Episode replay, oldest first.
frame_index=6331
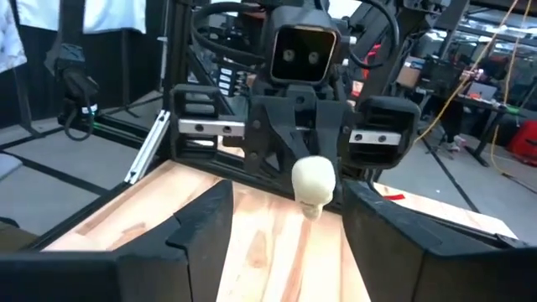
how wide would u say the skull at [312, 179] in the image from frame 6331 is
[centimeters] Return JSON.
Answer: {"result_cm": 2.1}
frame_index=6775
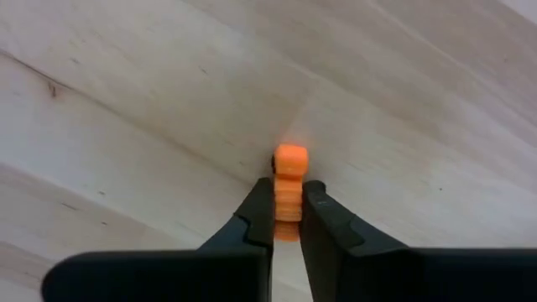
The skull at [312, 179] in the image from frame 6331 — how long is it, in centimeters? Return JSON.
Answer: {"result_cm": 3.5}
